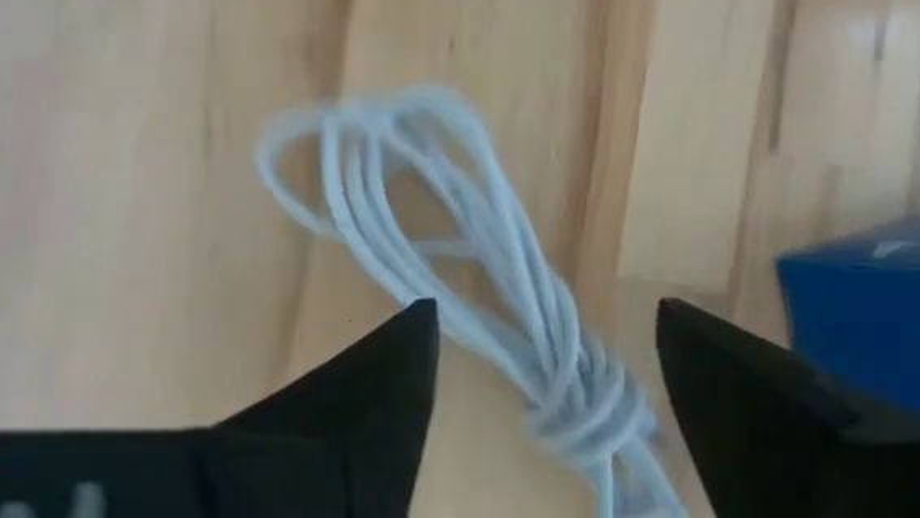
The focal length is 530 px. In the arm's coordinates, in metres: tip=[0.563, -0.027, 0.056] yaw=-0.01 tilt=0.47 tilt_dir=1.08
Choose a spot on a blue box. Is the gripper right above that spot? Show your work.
Blue box: at (906, 294)
Going straight down, the gripper lands at: (519, 304)
Gap right in the image ≈ 0.100 m
Gap up in the image ≈ 0.002 m
Image right, in the arm's axes = (cos(yaw), sin(yaw)) = (cos(-0.01), sin(-0.01)) = (1.000, -0.010)
Image up, in the arm's axes = (-sin(yaw), cos(yaw)) = (0.010, 1.000)
Move = gap right × image right + gap up × image up = 0.100 × (1.000, -0.010) + 0.002 × (0.010, 1.000) = (0.100, 0.001) m
Target = tip + move = (0.563, -0.027) + (0.100, 0.001) = (0.663, -0.026) m
Distance to move = √(0.100² + 0.001²) = 0.100 m
Lined up (within 0.02 m)? 0.100 ≥ 0.02, so no
